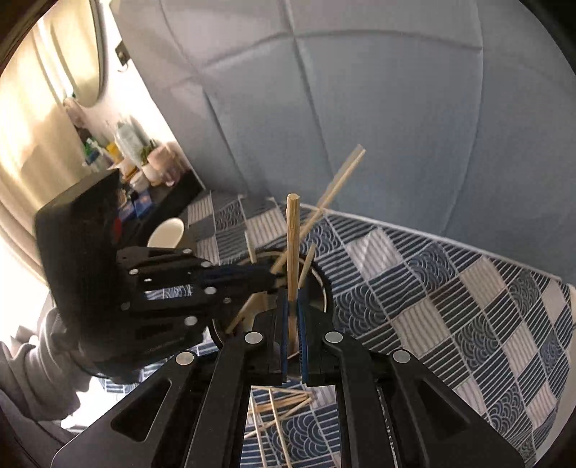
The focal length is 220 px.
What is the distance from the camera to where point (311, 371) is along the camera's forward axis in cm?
6.6

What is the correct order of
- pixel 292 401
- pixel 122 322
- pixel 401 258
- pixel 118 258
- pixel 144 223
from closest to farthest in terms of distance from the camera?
pixel 122 322, pixel 118 258, pixel 292 401, pixel 401 258, pixel 144 223

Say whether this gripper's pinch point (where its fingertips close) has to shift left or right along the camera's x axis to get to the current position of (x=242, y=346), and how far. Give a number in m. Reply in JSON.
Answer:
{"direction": "left", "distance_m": 0.018}

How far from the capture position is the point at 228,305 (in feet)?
0.459

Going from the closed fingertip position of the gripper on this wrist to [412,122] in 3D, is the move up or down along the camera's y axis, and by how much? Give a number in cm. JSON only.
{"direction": "up", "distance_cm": 17.3}

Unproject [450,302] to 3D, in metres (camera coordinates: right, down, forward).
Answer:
(0.252, 0.097, 0.262)

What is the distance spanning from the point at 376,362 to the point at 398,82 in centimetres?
25.3

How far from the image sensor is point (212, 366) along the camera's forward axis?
2.70 inches

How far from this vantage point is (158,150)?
475mm

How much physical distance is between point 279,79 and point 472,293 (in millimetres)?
429

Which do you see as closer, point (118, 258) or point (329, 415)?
point (118, 258)

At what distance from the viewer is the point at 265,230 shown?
0.438 metres

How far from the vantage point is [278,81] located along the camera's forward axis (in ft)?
0.784

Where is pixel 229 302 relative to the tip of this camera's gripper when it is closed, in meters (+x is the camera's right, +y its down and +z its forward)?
(-0.040, 0.006, 0.012)

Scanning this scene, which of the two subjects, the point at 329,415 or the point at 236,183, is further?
the point at 236,183

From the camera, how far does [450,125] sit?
0.172 m

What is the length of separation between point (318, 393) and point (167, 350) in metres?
0.236

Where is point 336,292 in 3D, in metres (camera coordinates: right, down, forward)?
(0.076, 0.082, 0.330)

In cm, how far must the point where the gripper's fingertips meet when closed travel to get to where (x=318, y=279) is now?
5.3

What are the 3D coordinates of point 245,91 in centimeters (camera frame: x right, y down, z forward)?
(-6.2, -22.3, 27.4)

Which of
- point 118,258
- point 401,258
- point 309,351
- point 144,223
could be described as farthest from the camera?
point 144,223

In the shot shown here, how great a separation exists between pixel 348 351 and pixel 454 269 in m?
0.337

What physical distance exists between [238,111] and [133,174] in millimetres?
488

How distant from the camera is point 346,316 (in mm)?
304

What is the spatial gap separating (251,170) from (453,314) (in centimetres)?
44.9

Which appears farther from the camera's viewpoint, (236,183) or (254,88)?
(236,183)

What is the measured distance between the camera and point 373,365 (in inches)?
2.67
